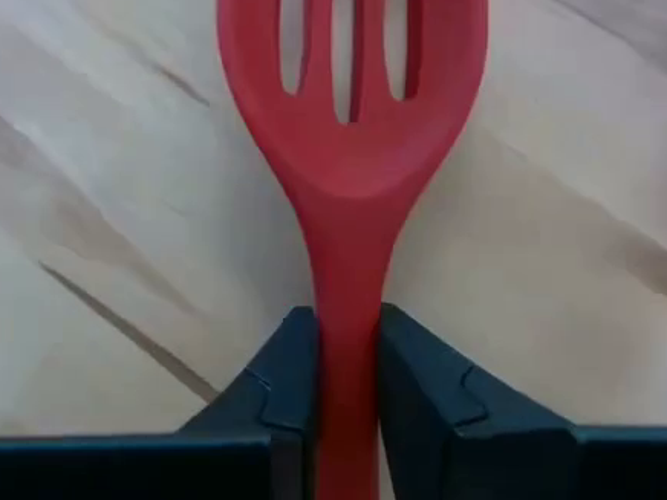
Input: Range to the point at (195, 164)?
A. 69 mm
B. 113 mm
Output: B
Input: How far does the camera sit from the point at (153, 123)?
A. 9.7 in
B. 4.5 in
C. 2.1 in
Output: B
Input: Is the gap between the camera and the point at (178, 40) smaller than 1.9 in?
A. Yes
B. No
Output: B
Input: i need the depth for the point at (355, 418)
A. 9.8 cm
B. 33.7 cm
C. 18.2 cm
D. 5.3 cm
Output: A
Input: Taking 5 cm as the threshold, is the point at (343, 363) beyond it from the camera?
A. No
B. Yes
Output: B
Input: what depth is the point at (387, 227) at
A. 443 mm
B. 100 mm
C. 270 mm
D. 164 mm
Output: B
